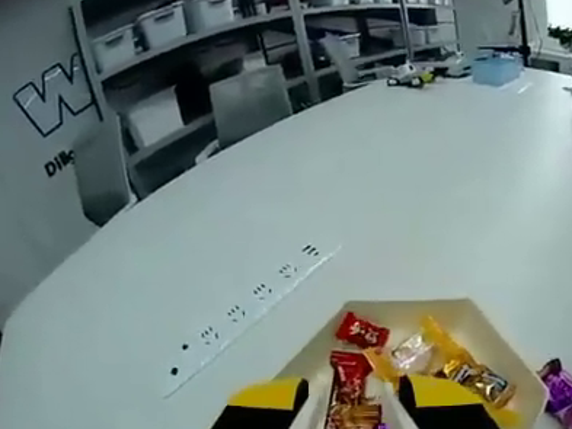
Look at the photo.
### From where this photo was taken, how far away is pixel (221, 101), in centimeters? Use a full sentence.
In this image, the depth of pixel (221, 101) is roughly 172.7 cm.

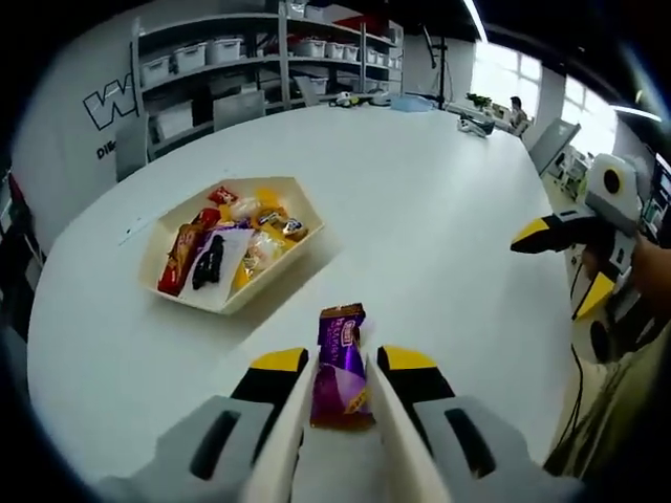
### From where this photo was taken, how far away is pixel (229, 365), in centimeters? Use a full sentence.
In this image, the depth of pixel (229, 365) is roughly 13.3 cm.

